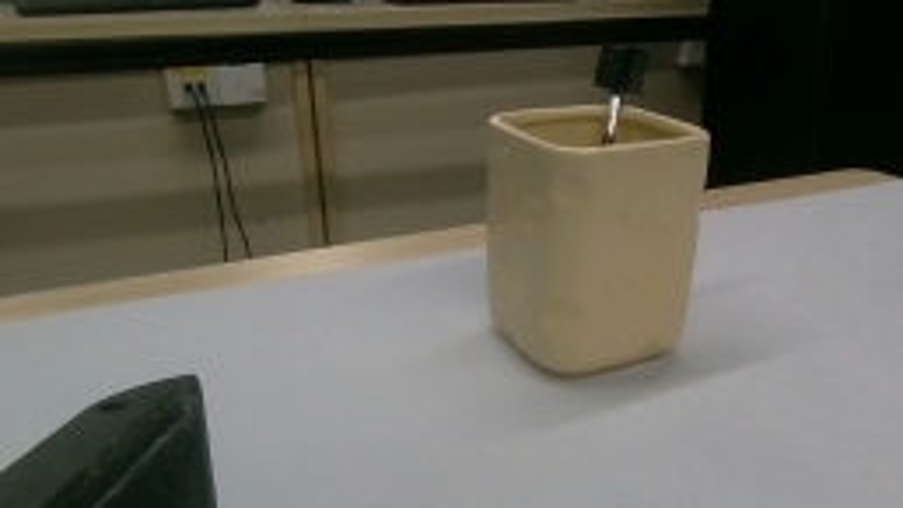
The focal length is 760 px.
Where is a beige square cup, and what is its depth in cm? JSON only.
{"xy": [596, 204], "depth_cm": 31.2}
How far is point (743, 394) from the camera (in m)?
0.350
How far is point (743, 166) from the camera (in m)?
1.549
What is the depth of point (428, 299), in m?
0.439
